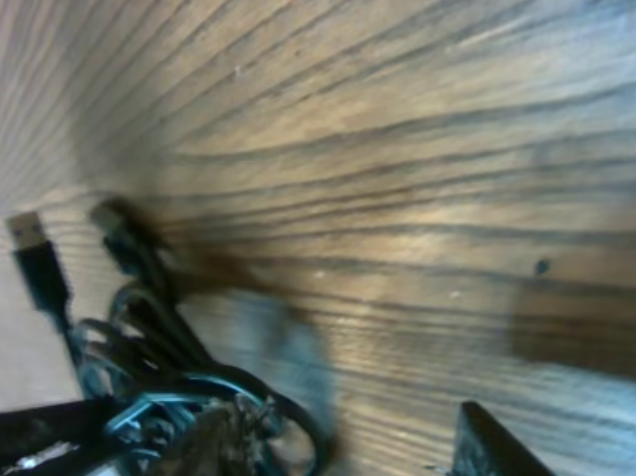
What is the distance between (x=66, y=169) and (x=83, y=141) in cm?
3.2

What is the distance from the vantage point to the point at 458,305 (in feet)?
0.351

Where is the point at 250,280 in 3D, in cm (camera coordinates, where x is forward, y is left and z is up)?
(16.3, 2.1, -1.3)

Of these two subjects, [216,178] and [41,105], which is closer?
[216,178]

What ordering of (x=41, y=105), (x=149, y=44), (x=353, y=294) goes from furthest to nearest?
(x=41, y=105)
(x=149, y=44)
(x=353, y=294)

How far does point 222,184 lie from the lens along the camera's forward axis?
0.153 m

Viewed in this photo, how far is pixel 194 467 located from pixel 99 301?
23.3cm

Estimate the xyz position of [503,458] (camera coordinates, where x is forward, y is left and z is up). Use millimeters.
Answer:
(68, -26, -30)

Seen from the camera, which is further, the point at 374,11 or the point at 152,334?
the point at 152,334

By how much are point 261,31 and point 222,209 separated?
58 mm

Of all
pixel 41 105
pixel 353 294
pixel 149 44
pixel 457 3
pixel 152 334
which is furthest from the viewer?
pixel 41 105

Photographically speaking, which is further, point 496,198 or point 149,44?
point 149,44

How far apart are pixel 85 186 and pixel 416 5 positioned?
0.186 m

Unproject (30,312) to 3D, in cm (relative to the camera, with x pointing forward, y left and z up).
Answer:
(41.0, 22.2, -5.8)

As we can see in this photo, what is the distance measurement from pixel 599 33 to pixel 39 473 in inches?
6.26

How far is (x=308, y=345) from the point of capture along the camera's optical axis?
0.154 metres

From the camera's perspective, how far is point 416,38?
0.299 feet

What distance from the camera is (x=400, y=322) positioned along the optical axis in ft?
0.399

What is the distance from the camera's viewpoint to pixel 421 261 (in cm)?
11.0

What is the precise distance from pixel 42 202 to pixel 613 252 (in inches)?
11.04

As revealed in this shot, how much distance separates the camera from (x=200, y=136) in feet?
0.498

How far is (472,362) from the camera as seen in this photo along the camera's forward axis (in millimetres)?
110

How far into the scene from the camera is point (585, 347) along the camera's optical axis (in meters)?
0.090
